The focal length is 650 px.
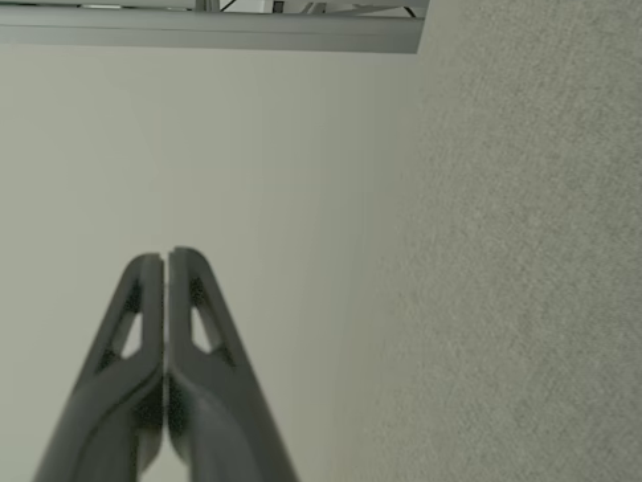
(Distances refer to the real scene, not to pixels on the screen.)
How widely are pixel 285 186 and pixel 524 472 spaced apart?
539 millimetres

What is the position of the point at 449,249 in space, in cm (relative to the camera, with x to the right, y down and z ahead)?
(6.0, 0.4, 34.6)

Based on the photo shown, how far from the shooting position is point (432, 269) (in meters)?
0.365

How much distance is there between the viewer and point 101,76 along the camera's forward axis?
0.668 metres

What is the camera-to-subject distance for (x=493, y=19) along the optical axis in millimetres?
313

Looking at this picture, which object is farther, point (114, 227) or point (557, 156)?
point (114, 227)

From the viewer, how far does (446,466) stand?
331 millimetres

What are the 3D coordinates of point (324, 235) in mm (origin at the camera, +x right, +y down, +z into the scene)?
(2, -8, 813)

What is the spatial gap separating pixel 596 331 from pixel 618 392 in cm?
2.0

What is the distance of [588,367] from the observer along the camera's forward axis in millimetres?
235

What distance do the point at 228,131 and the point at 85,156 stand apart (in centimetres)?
16.7

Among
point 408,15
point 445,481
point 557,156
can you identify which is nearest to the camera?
point 557,156

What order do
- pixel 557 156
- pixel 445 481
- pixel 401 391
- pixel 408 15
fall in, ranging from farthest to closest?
pixel 408 15 → pixel 401 391 → pixel 445 481 → pixel 557 156

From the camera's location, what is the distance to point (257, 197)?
0.773m

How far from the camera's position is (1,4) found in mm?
610

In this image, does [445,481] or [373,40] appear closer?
[445,481]

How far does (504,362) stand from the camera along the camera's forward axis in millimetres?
284

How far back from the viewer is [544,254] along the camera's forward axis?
0.854 ft

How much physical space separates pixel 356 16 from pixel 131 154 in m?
0.285

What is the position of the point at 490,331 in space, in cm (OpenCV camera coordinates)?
(6.7, 3.7, 29.6)

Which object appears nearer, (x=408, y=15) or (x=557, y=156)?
(x=557, y=156)

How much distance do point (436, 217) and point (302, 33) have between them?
39.3 cm

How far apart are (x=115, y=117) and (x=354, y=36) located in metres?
0.271
